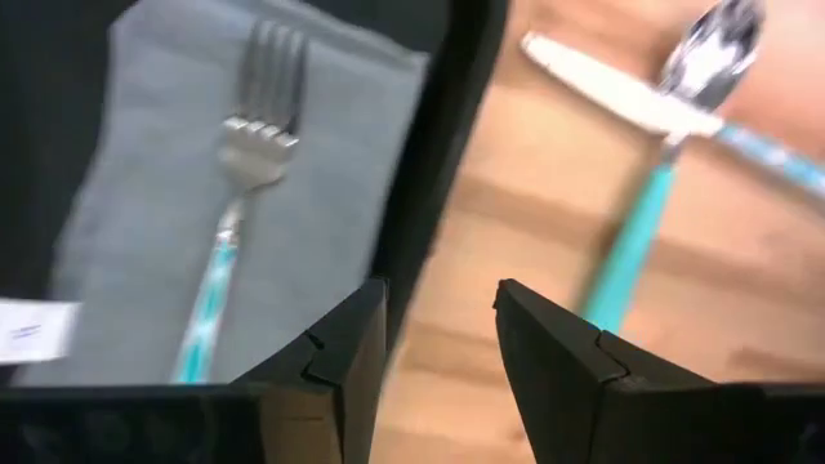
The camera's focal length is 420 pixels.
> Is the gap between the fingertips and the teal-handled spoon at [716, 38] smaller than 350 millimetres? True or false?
true
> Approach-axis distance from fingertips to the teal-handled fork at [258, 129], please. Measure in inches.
3.4 inches in the pointing direction.
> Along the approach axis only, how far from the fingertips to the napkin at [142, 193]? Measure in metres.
About 0.073 metres, forward only.
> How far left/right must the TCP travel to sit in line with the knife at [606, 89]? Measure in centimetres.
Just about 8.6 centimetres right.
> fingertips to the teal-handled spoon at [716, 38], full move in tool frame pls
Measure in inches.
It's 5.2 inches right, 2.8 inches up and 4.7 inches forward in the gripper's frame.
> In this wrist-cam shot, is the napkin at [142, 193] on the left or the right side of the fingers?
Left for the napkin at [142, 193].
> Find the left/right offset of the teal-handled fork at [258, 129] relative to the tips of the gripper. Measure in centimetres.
7.5 centimetres left or so.
